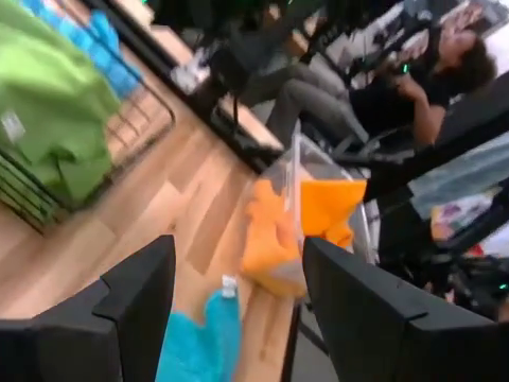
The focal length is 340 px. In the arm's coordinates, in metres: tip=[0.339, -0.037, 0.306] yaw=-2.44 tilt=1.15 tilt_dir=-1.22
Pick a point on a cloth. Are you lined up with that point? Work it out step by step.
Cloth: pixel (202, 348)
Spot straight below the gripper: below the image
Offset right in the image ≈ 0.205 m
Offset up in the image ≈ 0.068 m
Image right, in the arm's axes = (cos(yaw), sin(yaw)) = (cos(-2.44), sin(-2.44)) = (-0.764, -0.645)
Image up, in the arm's axes = (-sin(yaw), cos(yaw)) = (0.645, -0.764)
Move = offset right × image right + offset up × image up = 0.205 × (-0.764, -0.645) + 0.068 × (0.645, -0.764) = (-0.113, -0.184) m
Goal = tip + move = (0.339, -0.037) + (-0.113, -0.184) = (0.226, -0.221) m
Length of the move = √((-0.113)² + (-0.184)²) = 0.216 m
Lined up (within 0.02 m)? 0.216 ≥ 0.02, so no
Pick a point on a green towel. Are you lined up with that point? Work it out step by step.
Green towel: pixel (9, 70)
Spot straight below the gripper: below the image
Offset right in the image ≈ -0.114 m
Offset up in the image ≈ 0.253 m
Image right, in the arm's axes = (cos(yaw), sin(yaw)) = (cos(-2.44), sin(-2.44)) = (-0.764, -0.645)
Image up, in the arm's axes = (-sin(yaw), cos(yaw)) = (0.645, -0.764)
Move = offset right × image right + offset up × image up = -0.114 × (-0.764, -0.645) + 0.253 × (0.645, -0.764) = (0.250, -0.120) m
Goal = tip + move = (0.339, -0.037) + (0.250, -0.120) = (0.589, -0.157) m
Length of the move = √(0.250² + (-0.120)²) = 0.277 m
Lined up (within 0.02 m)? 0.277 ≥ 0.02, so no
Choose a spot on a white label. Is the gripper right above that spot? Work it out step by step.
White label: pixel (13, 126)
Spot straight below the gripper: below the image
Offset right in the image ≈ -0.089 m
Offset up in the image ≈ 0.210 m
Image right, in the arm's axes = (cos(yaw), sin(yaw)) = (cos(-2.44), sin(-2.44)) = (-0.764, -0.645)
Image up, in the arm's axes = (-sin(yaw), cos(yaw)) = (0.645, -0.764)
Move = offset right × image right + offset up × image up = -0.089 × (-0.764, -0.645) + 0.210 × (0.645, -0.764) = (0.203, -0.103) m
Goal = tip + move = (0.339, -0.037) + (0.203, -0.103) = (0.542, -0.140) m
Length of the move = √(0.203² + (-0.103)²) = 0.228 m
Lined up (within 0.02 m)? 0.228 ≥ 0.02, so no
